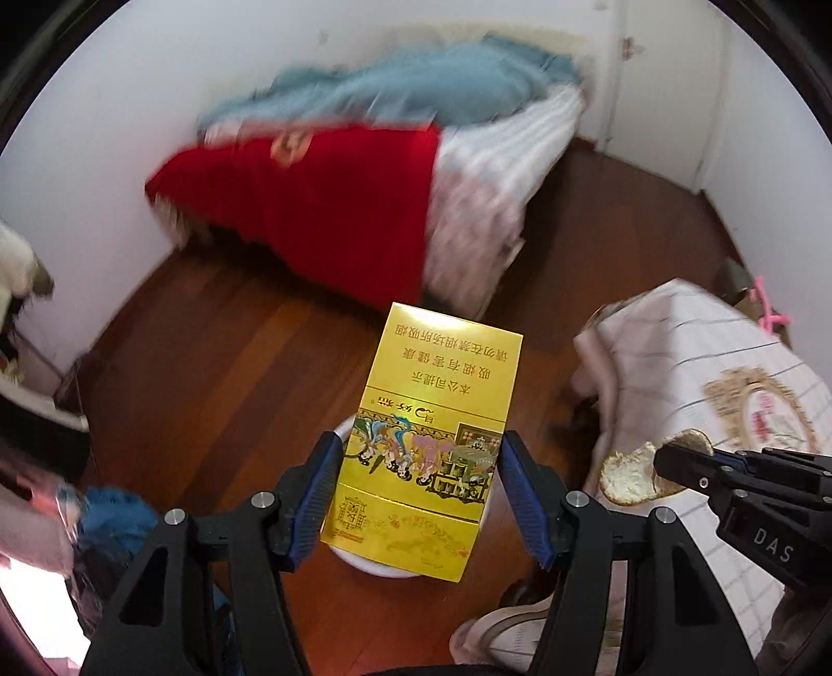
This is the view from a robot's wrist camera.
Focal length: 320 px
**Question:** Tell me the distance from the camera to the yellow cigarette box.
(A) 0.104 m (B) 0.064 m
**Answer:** (A) 0.104 m

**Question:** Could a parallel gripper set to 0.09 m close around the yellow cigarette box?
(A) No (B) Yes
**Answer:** (B) Yes

